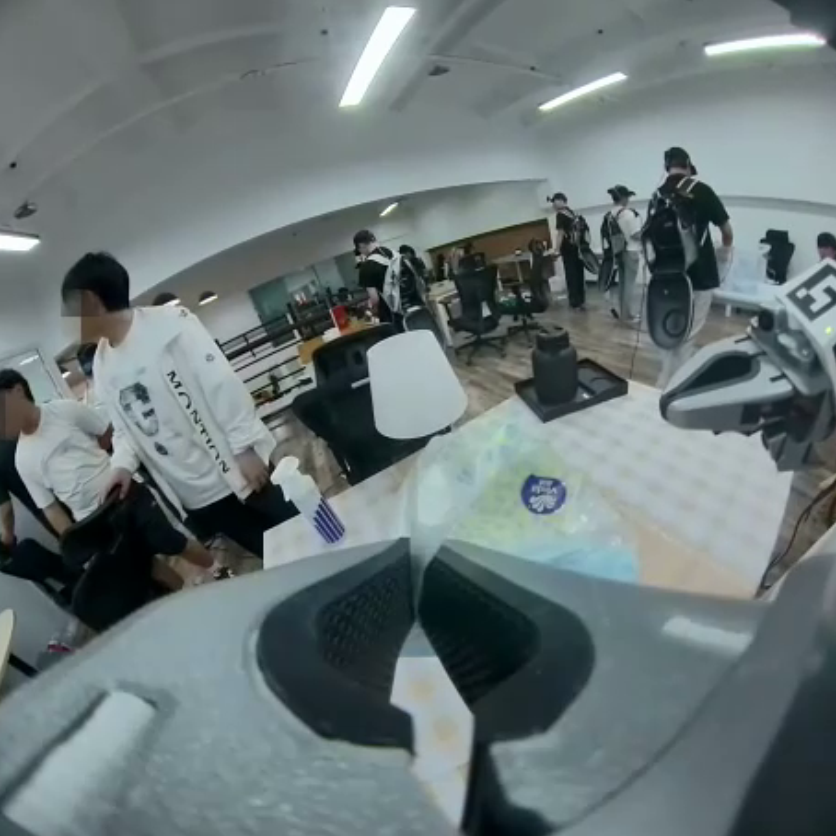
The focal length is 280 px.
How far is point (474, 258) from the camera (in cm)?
251.9
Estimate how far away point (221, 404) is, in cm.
79.7
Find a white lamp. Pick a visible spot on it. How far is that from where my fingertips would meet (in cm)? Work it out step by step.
Where the fingertips would meet: pixel (439, 533), depth: about 11.0 cm
White lamp: pixel (418, 396), depth: about 53.9 cm
Ahead = object depth - fingertip depth = 53.9 - 11.0 = 42.9 cm
Right of the fingertips: about -1.0 cm
Down from the fingertips: about -7.1 cm
Straight-line distance = sqrt(ahead^2 + right^2 + down^2) = sqrt(42.9^2 + (-1.0)^2 + (-7.1)^2) = 43.5 cm
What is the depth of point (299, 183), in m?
2.600
